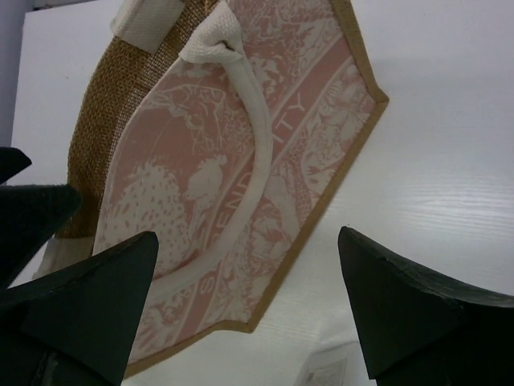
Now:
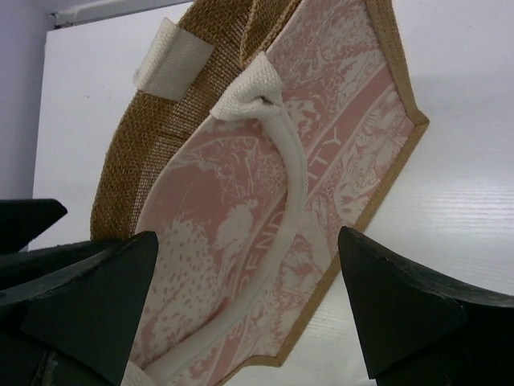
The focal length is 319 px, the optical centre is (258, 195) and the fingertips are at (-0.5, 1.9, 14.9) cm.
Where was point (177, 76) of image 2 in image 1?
[150, 28]
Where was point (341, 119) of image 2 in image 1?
[304, 85]
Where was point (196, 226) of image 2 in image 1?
[167, 172]
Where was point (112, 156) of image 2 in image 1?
[90, 98]
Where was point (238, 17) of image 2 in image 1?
out of view
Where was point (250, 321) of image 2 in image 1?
[221, 280]
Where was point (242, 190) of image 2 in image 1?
[211, 144]
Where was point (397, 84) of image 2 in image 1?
[355, 58]
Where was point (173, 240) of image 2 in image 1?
[145, 181]
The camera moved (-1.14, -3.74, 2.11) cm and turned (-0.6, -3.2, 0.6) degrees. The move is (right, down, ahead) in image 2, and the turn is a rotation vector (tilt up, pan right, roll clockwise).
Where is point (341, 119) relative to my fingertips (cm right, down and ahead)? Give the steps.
Match in image 1: (304, 85)
Lens distortion: small
With the camera's turn undone = (304, 85) rotated by (0.6, 3.2, -0.6) degrees = (321, 80)
Disparity in y = 80 - 119 = -39 px
Pixels from centre = 80 - 195 = -115 px
Depth = (focal length * move down - pixels from centre * move ahead) / disparity = (319 * (-3.74) - (-115) * 2.11) / (-39) = (-1193.06 - (-242.65)) / (-39) = -950.41 / (-39) = 24.4 cm
Right of the camera = (x - centre x) * depth / focal length = (341 - 258) * 24.4 / 319 = 6.3 cm
Down from the camera = (y - centre y) * depth / focal length = (119 - 195) * 24.4 / 319 = -5.8 cm
Offset = (right, down, depth) - fingertips = (6.3, -5.8, 24.4) - (-0.5, 1.9, 14.9) = (6.8, -7.7, 9.5) cm
If I closed now, would that point be between the fingertips? no
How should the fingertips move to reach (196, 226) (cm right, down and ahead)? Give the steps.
Match in image 1: (167, 172)
Lens distortion: small
With the camera's turn undone = (167, 172) rotated by (0.6, 3.2, -0.6) degrees = (186, 170)
Disparity in y = 170 - 226 = -56 px
Pixels from centre = 170 - 195 = -25 px
Depth = (focal length * move down - pixels from centre * move ahead) / disparity = (319 * (-3.74) - (-25) * 2.11) / (-56) = (-1193.06 - (-52.75)) / (-56) = -1140.31 / (-56) = 20.4 cm
Right of the camera = (x - centre x) * depth / focal length = (196 - 258) * 20.4 / 319 = -4.0 cm
Down from the camera = (y - centre y) * depth / focal length = (226 - 195) * 20.4 / 319 = 2.0 cm
Offset = (right, down, depth) - fingertips = (-4.0, 2.0, 20.4) - (-0.5, 1.9, 14.9) = (-3.5, 0.1, 5.5) cm
If I closed now, would that point be between the fingertips? no
